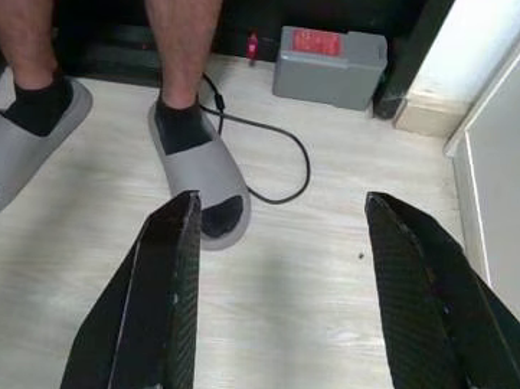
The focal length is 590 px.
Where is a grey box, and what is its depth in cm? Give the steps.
Pixel: (323, 68)
Edge pixels: (276, 59), (380, 74)
Apparent span = √((380 - 276)² + (74 - 59)²) = 105 px
Physical span ≈ 16.8 cm
Depth = focal length × physical span / apparent span = 590 × 16.8 / 105 = 94.4 cm
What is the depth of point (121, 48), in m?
0.99
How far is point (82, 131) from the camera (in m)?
0.96
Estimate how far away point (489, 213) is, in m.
0.82
